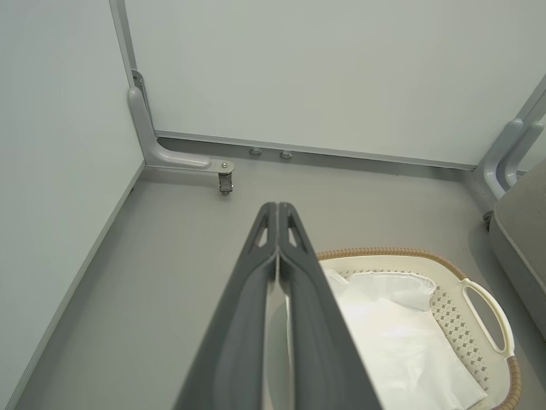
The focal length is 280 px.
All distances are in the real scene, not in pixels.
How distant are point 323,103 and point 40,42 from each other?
54.8 cm

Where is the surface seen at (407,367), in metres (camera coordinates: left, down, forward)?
(-0.207, 0.249, 0.429)

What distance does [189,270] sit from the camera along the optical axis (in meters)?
0.559

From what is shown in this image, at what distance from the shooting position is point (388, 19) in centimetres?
54.4

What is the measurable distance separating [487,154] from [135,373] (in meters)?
0.976

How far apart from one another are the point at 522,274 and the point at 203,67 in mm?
790

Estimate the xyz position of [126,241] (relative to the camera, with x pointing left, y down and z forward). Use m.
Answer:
(0.312, 0.079, 0.590)

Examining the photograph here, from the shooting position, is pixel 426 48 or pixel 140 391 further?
pixel 426 48

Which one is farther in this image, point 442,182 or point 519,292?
point 442,182

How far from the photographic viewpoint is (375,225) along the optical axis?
0.694m

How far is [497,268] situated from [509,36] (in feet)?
1.685

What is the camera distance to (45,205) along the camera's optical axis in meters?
0.349

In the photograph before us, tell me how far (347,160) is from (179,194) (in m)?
0.513

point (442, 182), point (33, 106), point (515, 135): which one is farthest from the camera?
point (442, 182)

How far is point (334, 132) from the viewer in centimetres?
73.5

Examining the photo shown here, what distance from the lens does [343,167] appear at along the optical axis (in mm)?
845

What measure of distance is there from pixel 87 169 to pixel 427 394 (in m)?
0.614

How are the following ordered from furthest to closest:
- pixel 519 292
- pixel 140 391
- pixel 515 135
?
pixel 515 135 → pixel 519 292 → pixel 140 391

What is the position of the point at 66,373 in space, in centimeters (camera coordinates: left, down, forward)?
(31.8, 26.0, 41.6)

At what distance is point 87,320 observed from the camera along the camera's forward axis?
1.558 ft

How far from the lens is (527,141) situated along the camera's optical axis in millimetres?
735

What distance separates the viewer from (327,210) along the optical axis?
71.0cm
